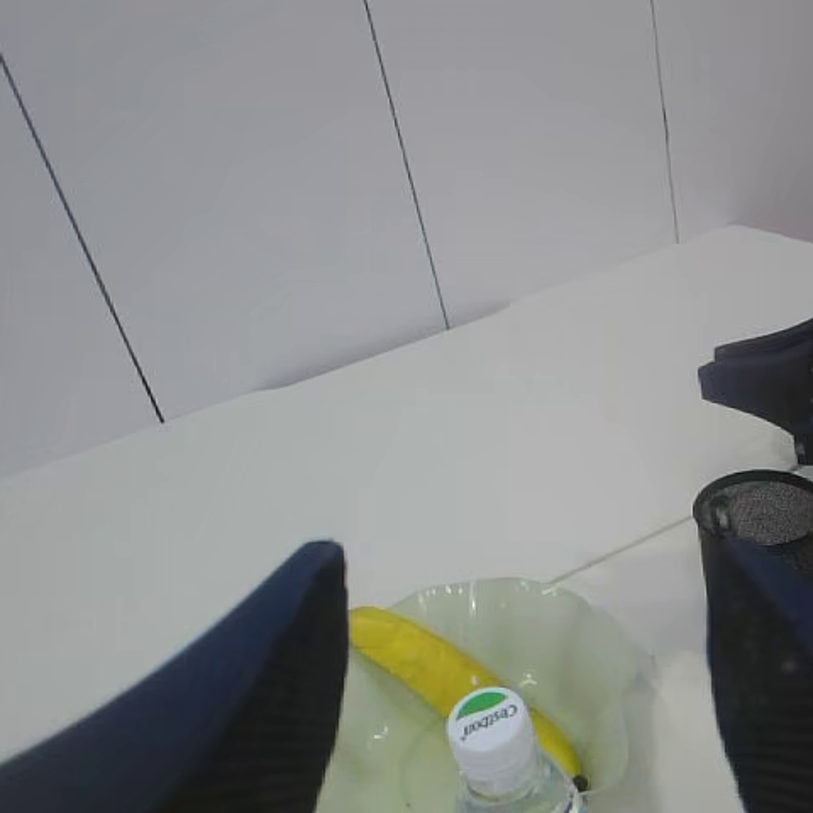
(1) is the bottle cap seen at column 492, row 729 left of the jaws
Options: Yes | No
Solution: Yes
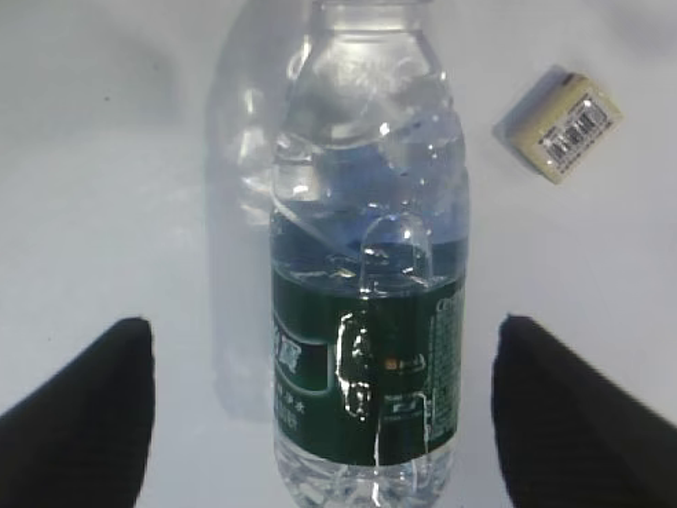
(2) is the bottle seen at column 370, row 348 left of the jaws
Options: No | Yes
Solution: No
